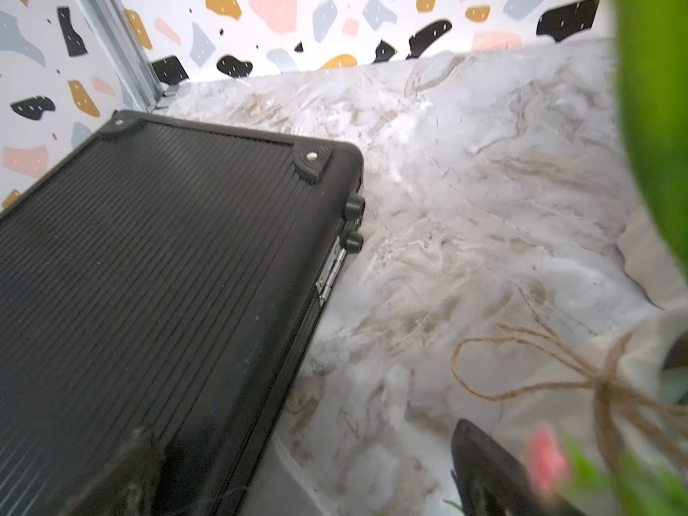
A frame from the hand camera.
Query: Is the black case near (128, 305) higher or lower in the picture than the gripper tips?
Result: higher
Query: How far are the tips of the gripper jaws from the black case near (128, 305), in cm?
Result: 9.6
